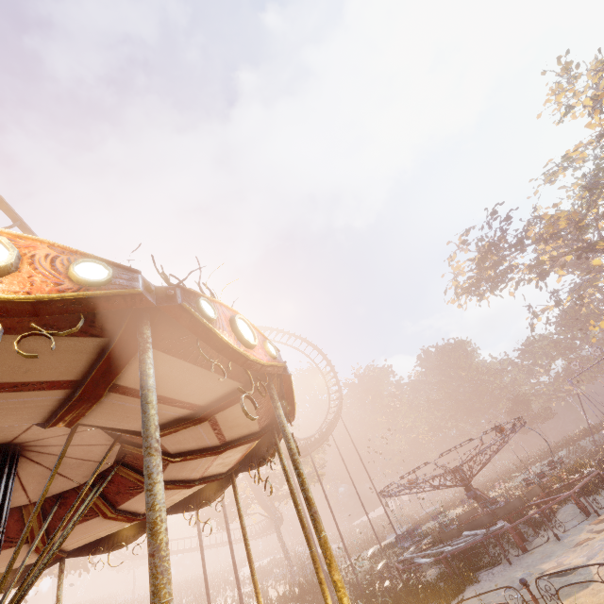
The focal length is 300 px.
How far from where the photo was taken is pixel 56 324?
2193 millimetres

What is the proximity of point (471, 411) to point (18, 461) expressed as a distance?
242 ft

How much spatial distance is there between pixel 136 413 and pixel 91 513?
3.62 m

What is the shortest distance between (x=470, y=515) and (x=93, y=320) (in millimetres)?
25898

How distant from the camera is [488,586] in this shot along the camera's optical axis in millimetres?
10367

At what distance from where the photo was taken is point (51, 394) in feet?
8.44

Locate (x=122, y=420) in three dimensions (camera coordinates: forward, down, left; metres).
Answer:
(3.35, 1.31, 2.00)

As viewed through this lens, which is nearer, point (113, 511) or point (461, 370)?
point (113, 511)

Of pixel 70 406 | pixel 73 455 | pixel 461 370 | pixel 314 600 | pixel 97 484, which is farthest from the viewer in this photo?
pixel 461 370

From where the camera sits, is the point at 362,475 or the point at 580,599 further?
the point at 362,475

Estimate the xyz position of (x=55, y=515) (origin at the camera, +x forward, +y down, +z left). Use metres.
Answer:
(5.06, 3.58, 4.13)

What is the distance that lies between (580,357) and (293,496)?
259 feet

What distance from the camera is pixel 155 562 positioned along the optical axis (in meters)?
1.44

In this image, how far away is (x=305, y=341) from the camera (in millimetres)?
37688

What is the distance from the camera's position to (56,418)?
2789mm

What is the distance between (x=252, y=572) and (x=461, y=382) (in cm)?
8472

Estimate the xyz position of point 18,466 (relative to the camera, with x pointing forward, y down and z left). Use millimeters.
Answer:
(4406, 2403, 4138)

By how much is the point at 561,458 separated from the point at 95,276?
860 inches

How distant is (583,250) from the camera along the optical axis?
30.8 m

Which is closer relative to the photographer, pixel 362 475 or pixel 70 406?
pixel 70 406

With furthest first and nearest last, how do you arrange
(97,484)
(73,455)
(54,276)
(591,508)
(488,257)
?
1. (488,257)
2. (591,508)
3. (97,484)
4. (73,455)
5. (54,276)

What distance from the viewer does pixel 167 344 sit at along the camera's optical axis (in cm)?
279

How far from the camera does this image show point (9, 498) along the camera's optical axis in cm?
382
